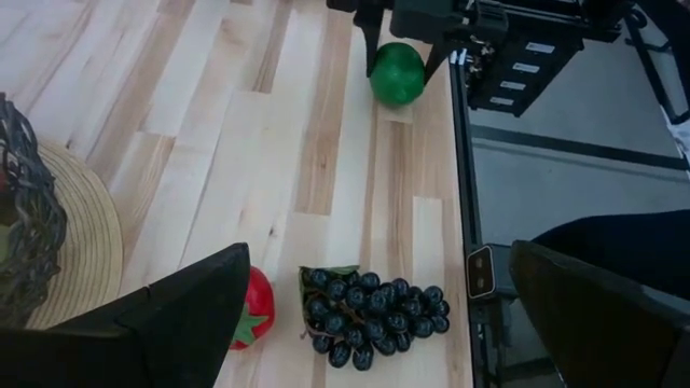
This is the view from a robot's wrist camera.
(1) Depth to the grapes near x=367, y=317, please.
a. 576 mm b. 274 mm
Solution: b. 274 mm
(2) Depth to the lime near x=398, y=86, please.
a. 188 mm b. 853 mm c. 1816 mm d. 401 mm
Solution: d. 401 mm
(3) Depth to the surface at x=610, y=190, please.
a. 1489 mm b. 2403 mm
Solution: a. 1489 mm
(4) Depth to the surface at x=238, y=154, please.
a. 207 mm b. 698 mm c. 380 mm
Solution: c. 380 mm
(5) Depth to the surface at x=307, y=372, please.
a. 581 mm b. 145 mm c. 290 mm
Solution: c. 290 mm
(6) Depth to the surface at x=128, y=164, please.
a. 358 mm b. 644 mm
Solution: a. 358 mm
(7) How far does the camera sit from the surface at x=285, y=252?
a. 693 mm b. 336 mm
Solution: b. 336 mm
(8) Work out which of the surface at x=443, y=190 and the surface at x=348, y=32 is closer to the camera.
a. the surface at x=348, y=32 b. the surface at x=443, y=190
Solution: b. the surface at x=443, y=190
